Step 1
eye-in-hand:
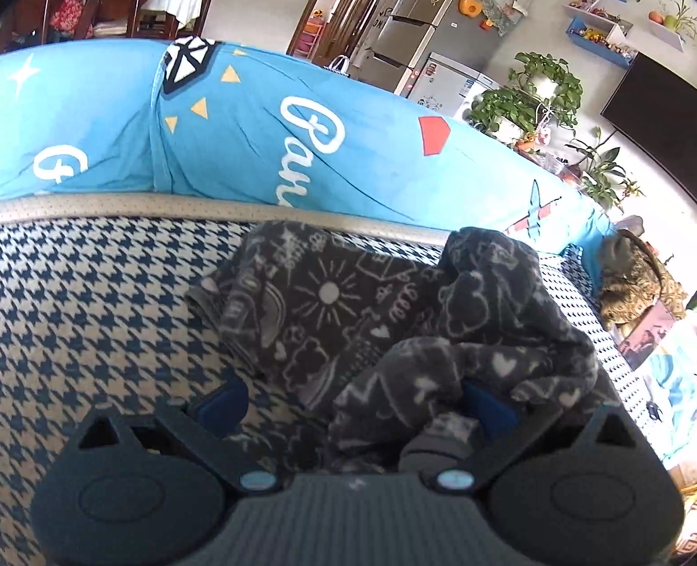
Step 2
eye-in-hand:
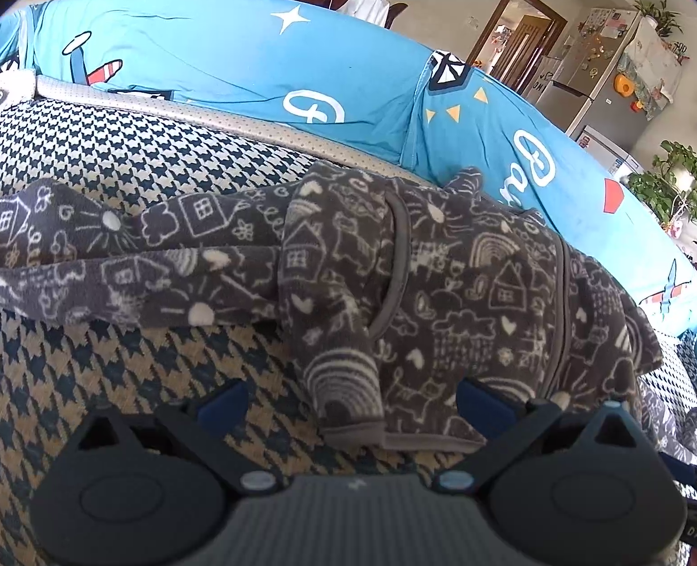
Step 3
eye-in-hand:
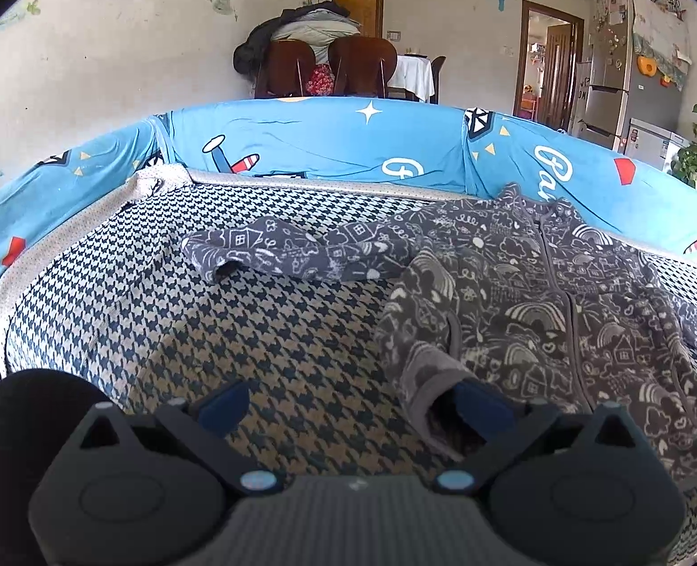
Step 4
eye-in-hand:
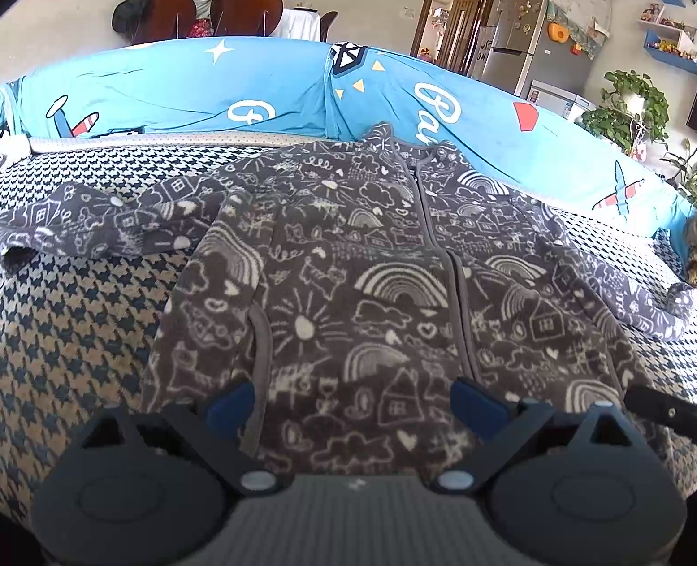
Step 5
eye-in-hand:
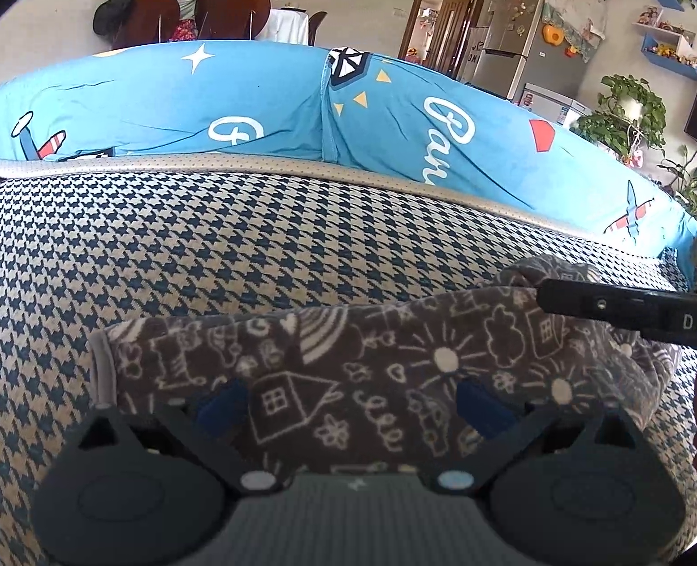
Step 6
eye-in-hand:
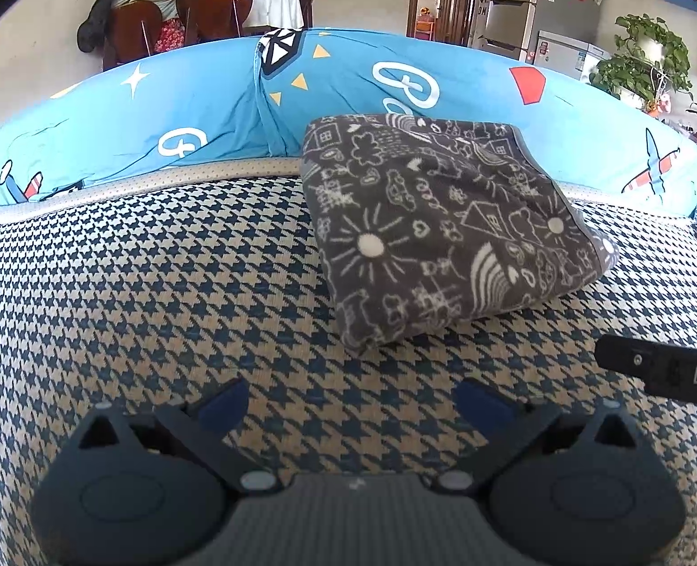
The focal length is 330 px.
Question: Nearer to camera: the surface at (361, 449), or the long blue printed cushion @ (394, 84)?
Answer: The surface at (361, 449) is closer.

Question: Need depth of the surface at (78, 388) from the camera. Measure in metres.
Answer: Roughly 0.197 m from the viewpoint.

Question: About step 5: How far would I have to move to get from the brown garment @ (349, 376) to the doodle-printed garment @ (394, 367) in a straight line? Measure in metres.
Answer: About 0.028 m, straight-line.

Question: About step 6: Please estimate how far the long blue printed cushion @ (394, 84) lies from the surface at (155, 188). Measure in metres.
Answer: It comes to 0.333 m.

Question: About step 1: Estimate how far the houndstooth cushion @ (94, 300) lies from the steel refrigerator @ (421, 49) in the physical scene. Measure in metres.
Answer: Roughly 2.322 m in a straight line.

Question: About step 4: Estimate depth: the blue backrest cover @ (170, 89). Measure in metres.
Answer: Maybe 0.428 m.

